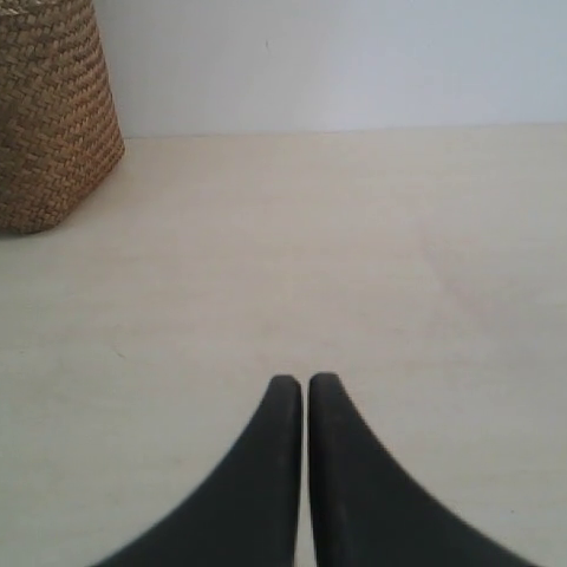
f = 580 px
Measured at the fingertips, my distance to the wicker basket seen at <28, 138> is 40.8cm.
